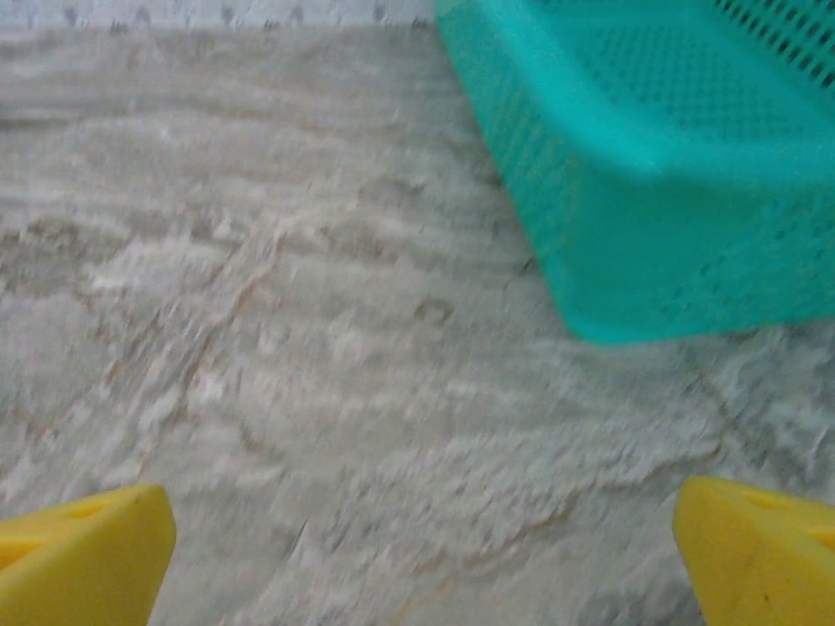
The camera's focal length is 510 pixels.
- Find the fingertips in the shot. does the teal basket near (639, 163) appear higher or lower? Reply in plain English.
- In the shot, the teal basket near (639, 163) appears higher than the fingertips.
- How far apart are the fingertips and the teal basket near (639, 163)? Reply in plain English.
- The teal basket near (639, 163) sits 7 centimeters from the gripper's fingertips.
